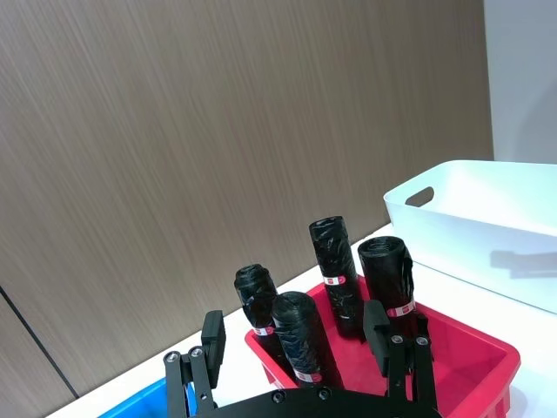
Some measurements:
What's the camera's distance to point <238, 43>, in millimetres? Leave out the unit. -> 534
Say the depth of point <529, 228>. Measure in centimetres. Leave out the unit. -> 56
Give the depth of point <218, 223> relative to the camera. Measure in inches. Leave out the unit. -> 22
